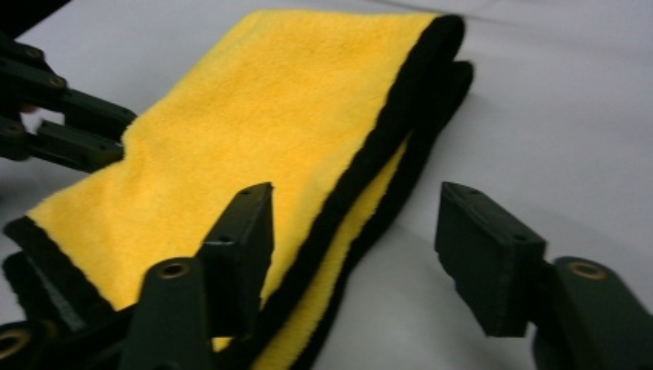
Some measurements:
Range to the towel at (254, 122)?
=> Approximately 16.4 cm.
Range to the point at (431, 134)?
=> Approximately 13.8 cm.
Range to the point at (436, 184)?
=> Approximately 14.2 cm.
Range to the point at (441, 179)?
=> Approximately 14.3 cm.
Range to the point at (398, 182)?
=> Approximately 13.5 cm.
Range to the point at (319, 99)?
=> Approximately 15.8 cm.
